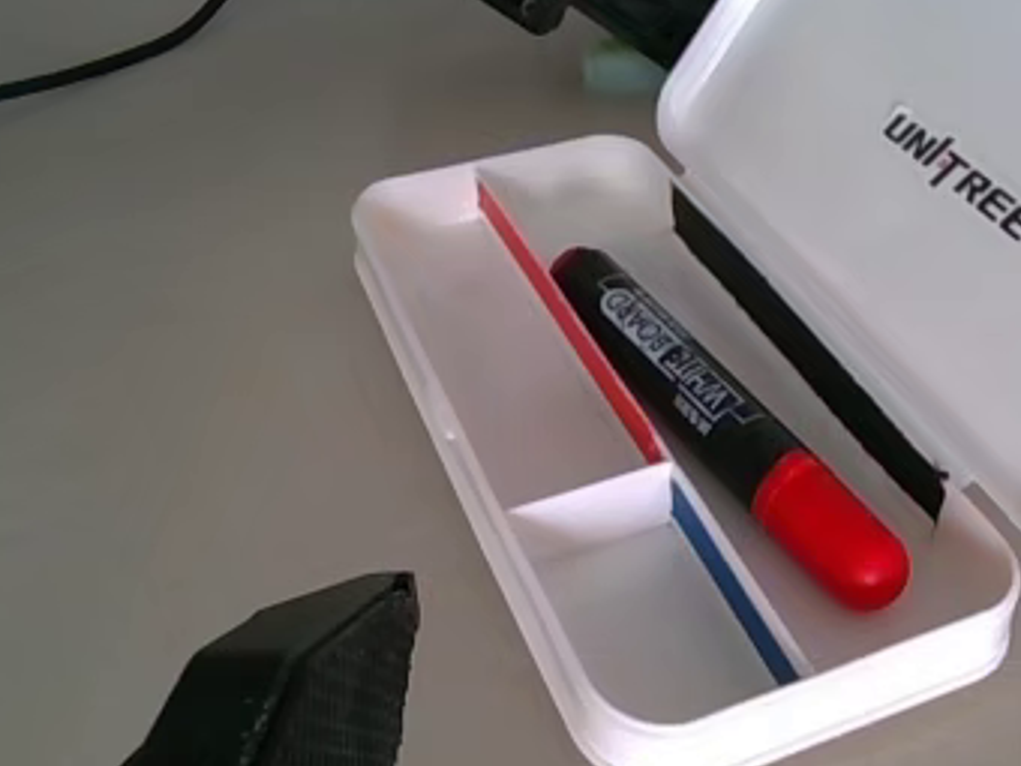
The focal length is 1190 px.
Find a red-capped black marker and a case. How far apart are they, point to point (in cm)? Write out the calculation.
Red-capped black marker: pixel (797, 497), depth: about 23.4 cm
Case: pixel (995, 229), depth: about 24.6 cm
Gap across the image: about 7.0 cm
Depth gap = 24.6 - 23.4 = 1.2 cm
Straight-line distance = sqrt(gap across the image^2 + depth gap^2) = sqrt(7.0^2 + 1.2^2) = 7.1 cm
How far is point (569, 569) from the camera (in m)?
0.241
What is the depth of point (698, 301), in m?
0.303
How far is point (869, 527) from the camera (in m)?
0.229
